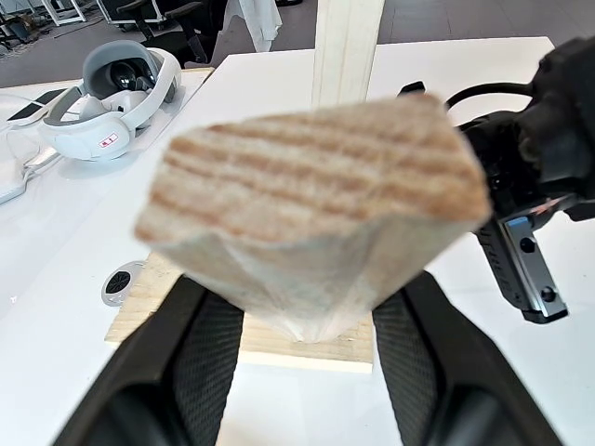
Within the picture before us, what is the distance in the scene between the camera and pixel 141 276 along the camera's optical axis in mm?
284

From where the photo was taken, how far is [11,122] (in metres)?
0.616

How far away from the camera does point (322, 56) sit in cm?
17.9

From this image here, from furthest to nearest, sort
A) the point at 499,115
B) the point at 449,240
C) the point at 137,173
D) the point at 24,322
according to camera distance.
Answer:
1. the point at 137,173
2. the point at 24,322
3. the point at 499,115
4. the point at 449,240

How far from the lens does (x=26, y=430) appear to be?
0.777ft

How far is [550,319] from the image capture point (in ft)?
0.409

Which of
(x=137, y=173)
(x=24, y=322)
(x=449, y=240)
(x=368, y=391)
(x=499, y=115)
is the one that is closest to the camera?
(x=449, y=240)

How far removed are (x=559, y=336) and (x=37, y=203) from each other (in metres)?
0.674

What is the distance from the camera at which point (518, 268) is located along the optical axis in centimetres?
12.8

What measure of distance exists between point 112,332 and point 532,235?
30.6cm

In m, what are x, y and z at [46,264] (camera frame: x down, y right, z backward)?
(0.026, -0.325, -0.356)

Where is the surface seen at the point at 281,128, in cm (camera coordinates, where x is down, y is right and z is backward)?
(-2.5, -0.5, -6.1)

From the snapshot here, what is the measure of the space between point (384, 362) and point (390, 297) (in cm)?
2.1

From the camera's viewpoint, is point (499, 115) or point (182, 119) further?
point (182, 119)

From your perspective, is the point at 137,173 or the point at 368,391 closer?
the point at 368,391

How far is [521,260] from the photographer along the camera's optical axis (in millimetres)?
128

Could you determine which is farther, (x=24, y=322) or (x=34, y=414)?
(x=24, y=322)

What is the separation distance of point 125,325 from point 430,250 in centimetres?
26.9

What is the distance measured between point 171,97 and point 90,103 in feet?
0.463

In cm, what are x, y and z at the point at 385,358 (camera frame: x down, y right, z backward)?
(3.2, 2.2, -7.8)

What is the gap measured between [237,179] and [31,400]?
1.126 feet

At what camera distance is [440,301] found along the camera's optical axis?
0.064 meters

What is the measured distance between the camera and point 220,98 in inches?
21.95
